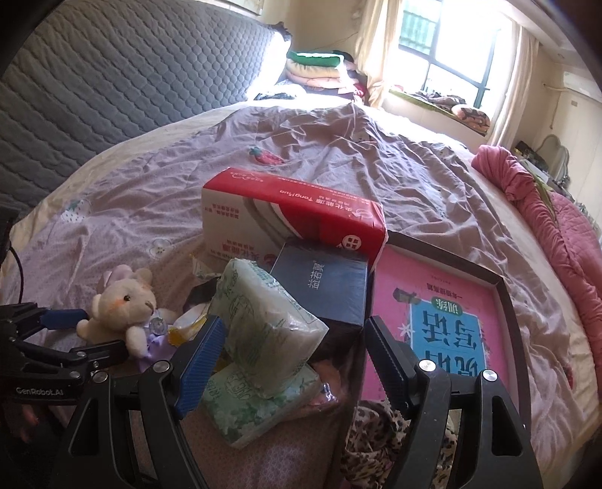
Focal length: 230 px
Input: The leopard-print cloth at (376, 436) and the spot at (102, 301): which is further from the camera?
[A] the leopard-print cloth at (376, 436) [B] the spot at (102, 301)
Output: B
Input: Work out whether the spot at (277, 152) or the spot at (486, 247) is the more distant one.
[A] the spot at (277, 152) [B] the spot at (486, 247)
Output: A
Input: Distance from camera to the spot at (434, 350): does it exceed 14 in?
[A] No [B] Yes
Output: A
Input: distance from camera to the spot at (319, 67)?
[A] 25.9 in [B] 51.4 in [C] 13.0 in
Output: B
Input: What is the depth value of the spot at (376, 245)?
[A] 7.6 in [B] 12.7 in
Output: A
